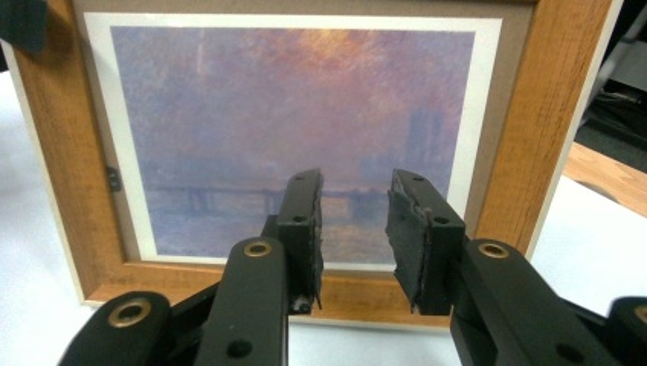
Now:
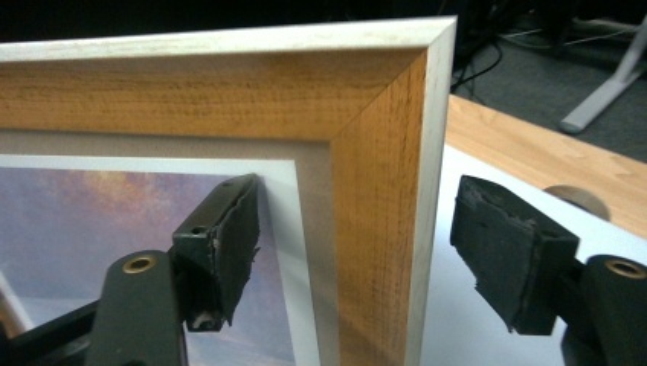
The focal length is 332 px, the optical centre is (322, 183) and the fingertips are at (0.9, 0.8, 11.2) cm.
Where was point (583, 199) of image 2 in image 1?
[598, 192]
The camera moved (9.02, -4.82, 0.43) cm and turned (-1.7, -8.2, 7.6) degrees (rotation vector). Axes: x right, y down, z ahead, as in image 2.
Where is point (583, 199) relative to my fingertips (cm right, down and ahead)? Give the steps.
Same point in image 1: (598, 192)
Lens distortion: small
Without the rotation = (598, 192) rotated by (1.7, 8.2, -7.6) degrees = (688, 137)
Parallax in x = 688 - 583 = 105 px
Pixels from centre = 688 - 322 = 366 px
Depth = (focal length * move right - pixels from centre * move ahead) / parallax = (332 * 9.02 - 366 * 0.43) / 105 = (2994.64 - 157.38) / 105 = 2837.26 / 105 = 27.0 cm
Right of the camera ~ 21.5 cm
Down from the camera ~ 1.3 cm
Offset = (right, down, depth) - fingertips = (21.5, 1.3, 27.0) - (0.9, 0.8, 11.2) = (20.6, 0.5, 15.8) cm
Between the fingers? no
